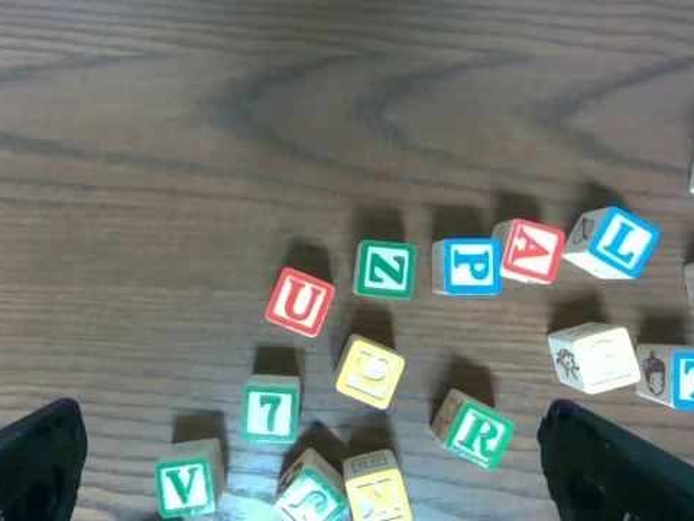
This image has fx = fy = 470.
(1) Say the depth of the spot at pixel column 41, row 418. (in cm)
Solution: That's 7.8 cm.
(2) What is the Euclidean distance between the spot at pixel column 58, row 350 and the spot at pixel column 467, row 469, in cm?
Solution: 25.9 cm or so.
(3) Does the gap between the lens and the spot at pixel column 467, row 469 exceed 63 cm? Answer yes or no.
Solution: No
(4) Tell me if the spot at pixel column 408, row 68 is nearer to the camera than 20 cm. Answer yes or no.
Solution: No
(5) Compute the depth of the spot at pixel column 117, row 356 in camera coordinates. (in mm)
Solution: I'd estimate 277 mm.
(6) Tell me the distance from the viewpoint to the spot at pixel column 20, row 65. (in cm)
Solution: Roughly 28.0 cm from the viewpoint.
